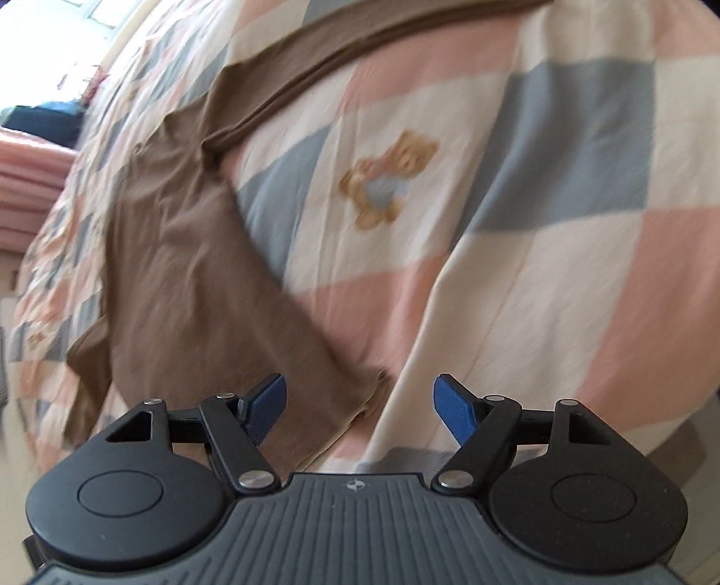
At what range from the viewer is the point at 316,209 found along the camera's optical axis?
0.254 meters

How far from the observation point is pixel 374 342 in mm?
224

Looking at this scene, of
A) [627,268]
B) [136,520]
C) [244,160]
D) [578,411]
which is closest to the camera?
[136,520]

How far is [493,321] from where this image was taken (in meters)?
0.187

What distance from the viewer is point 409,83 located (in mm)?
219

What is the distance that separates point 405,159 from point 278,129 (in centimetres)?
15.6

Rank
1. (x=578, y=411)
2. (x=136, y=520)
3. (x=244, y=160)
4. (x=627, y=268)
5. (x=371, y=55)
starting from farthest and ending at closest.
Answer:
(x=244, y=160) → (x=371, y=55) → (x=627, y=268) → (x=578, y=411) → (x=136, y=520)

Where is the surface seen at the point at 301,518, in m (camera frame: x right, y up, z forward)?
(-0.010, -0.035, 0.048)

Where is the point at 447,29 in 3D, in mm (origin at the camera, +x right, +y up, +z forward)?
(71, 238, 205)

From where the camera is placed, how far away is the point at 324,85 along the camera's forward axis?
26.4 cm

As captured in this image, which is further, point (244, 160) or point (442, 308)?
point (244, 160)

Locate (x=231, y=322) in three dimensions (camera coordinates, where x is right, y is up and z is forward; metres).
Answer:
(-0.116, -0.012, 0.282)

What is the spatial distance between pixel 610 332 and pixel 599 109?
0.152m

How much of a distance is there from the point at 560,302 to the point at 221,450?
178mm

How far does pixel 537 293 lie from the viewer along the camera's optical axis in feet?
0.572

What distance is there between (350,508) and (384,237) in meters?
0.193

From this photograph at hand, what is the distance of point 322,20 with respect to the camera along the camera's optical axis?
27.5 cm

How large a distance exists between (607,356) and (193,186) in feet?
1.406

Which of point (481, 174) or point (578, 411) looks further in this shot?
point (481, 174)

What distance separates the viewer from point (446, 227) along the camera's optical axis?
20.4cm

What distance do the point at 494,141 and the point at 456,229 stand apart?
0.223ft

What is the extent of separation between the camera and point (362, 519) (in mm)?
48
